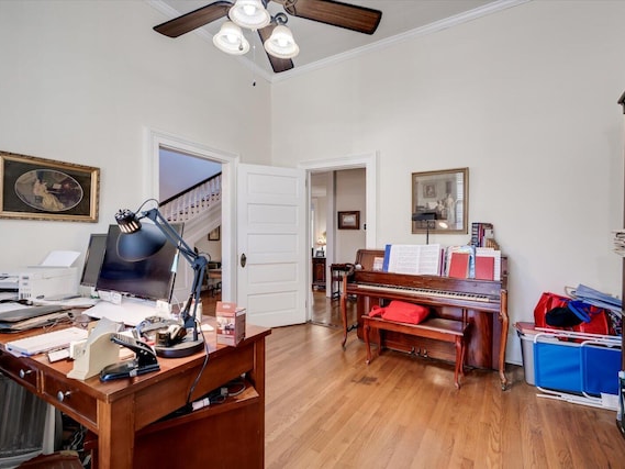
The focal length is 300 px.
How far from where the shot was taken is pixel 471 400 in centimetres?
215

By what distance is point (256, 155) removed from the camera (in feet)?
13.6

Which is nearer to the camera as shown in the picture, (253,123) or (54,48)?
(54,48)

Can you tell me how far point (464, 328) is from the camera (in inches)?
95.5

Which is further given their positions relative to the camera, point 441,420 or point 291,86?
point 291,86

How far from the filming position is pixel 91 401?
935mm

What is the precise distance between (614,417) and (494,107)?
105 inches

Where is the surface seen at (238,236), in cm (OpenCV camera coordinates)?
(-90, 3, 372)

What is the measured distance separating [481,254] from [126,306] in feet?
8.99

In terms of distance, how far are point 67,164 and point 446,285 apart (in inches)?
128

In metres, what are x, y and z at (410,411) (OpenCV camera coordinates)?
(0.69, 1.23, 2.04)

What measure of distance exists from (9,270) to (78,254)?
0.46 m

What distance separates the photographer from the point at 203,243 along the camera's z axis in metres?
6.94

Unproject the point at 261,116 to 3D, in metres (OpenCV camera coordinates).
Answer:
(-0.70, -1.66, 4.24)

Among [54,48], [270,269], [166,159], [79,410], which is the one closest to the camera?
[79,410]

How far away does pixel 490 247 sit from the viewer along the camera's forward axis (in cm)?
269

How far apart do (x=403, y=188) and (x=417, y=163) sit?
31 centimetres

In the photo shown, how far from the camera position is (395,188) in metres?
3.42

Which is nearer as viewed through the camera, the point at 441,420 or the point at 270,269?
the point at 441,420

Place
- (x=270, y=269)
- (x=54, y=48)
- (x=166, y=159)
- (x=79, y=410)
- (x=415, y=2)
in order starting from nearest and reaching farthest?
(x=79, y=410) < (x=54, y=48) < (x=415, y=2) < (x=270, y=269) < (x=166, y=159)

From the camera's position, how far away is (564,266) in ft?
8.33

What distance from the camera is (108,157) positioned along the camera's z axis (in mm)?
2646

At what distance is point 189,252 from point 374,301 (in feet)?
8.14
